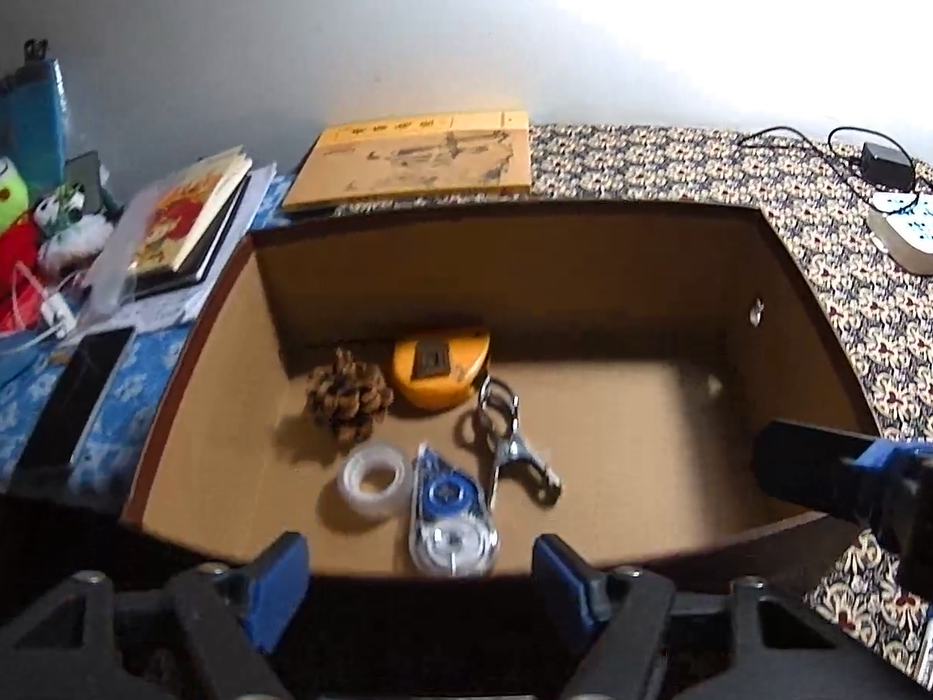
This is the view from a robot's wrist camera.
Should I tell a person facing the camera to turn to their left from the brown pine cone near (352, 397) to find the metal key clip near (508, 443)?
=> yes
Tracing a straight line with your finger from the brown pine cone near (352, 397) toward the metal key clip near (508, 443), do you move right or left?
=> right
